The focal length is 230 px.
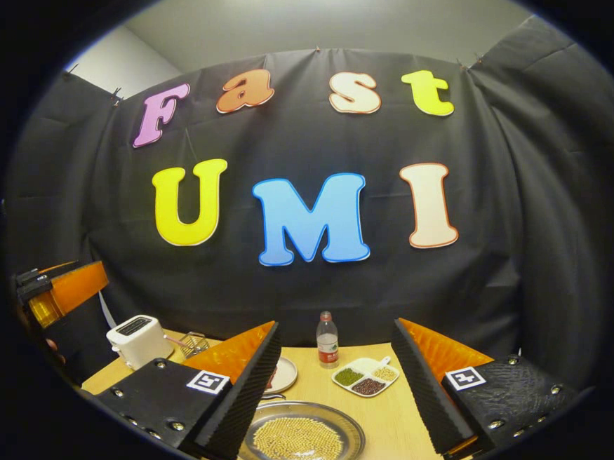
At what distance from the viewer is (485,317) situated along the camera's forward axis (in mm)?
546

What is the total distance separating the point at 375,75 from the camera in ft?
2.262

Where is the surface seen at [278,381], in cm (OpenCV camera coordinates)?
(-9.4, 47.9, 49.5)

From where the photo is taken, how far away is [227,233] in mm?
712

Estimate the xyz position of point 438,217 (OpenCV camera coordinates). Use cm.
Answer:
(41.2, -4.5, 62.6)

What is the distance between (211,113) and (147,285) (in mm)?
799

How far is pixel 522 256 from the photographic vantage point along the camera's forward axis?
49.9cm

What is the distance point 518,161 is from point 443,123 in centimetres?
33.4

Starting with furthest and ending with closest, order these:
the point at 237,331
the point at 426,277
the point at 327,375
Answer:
1. the point at 237,331
2. the point at 426,277
3. the point at 327,375

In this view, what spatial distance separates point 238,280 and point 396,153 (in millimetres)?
702

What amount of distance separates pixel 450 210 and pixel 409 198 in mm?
151

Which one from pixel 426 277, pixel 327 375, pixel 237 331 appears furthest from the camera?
pixel 237 331

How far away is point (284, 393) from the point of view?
1.477 ft

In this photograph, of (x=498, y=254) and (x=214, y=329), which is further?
(x=214, y=329)

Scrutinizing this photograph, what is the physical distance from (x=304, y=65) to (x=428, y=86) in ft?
1.741

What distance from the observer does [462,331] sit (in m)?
0.579

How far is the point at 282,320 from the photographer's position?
690 millimetres

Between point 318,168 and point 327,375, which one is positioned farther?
point 318,168

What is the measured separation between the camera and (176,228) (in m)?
0.706

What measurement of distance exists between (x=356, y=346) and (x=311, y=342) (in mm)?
149

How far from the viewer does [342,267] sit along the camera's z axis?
2.198 feet

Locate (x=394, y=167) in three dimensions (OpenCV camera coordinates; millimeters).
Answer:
(276, -228, 658)
